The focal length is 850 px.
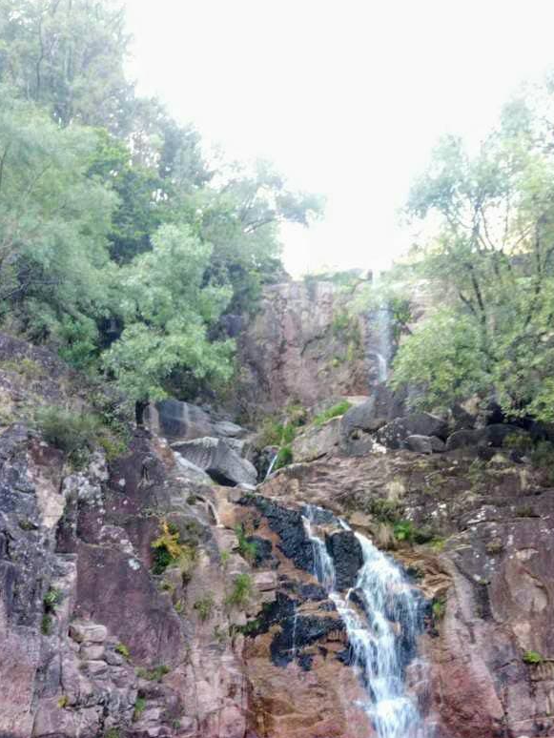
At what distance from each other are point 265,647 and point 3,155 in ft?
47.8

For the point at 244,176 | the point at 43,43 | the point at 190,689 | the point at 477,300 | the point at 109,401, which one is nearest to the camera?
the point at 190,689

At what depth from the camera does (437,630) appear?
65.9ft

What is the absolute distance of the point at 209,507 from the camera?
2102 centimetres

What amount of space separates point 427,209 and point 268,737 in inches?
615

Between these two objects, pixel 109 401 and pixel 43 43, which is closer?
pixel 109 401

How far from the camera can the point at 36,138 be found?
2305cm

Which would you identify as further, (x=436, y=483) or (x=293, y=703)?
(x=436, y=483)

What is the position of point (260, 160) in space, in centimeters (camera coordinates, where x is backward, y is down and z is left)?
(-3825, -915, 69)

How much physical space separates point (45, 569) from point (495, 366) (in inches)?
530

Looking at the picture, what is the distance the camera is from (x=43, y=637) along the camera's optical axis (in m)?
15.3

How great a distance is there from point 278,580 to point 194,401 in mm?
14826

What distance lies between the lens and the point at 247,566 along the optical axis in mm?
19811

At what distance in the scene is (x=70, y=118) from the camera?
3333cm

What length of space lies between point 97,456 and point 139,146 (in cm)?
2165

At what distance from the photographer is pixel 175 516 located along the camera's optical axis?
64.7 ft

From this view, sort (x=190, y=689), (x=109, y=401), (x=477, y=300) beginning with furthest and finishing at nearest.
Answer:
(x=477, y=300) > (x=109, y=401) > (x=190, y=689)

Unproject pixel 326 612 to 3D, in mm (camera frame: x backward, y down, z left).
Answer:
(-19475, 5686, -1153)

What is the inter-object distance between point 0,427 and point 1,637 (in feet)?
16.6

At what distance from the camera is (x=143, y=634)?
55.4 ft

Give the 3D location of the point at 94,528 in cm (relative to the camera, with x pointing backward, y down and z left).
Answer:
(-1850, 348, 395)

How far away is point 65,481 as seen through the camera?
1842 cm

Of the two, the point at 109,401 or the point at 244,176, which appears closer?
the point at 109,401
